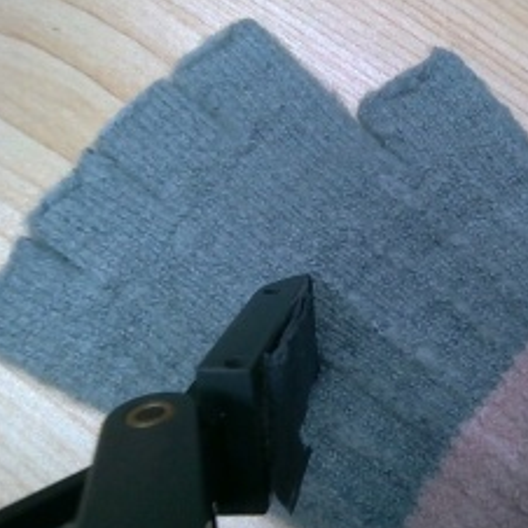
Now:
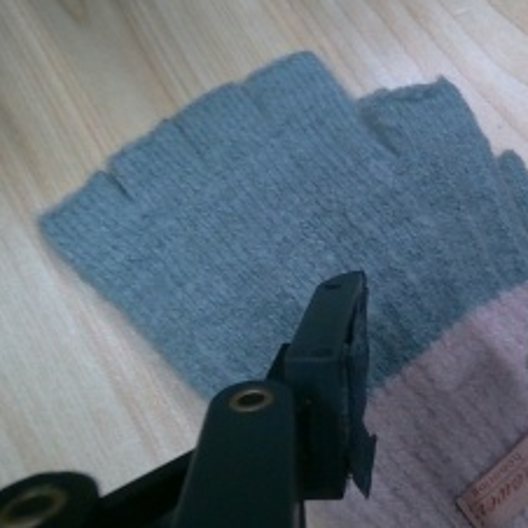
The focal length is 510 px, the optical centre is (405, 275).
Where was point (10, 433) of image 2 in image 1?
out of view
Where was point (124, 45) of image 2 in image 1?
out of view
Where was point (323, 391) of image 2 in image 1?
on the gripper
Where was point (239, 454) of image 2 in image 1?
on the gripper
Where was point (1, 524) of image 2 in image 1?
on the gripper
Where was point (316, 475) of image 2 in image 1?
on the gripper
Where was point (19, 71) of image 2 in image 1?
out of view
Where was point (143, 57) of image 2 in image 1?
out of view
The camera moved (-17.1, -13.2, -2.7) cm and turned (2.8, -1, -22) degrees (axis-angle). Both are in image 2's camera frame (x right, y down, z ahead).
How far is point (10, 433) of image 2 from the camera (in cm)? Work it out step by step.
Same point in image 1: out of view, so can't triangulate
Estimated depth ≈ 13.0 cm
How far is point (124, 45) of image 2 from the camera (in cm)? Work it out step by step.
Same point in image 1: out of view, so can't triangulate
Estimated depth ≈ 15.6 cm
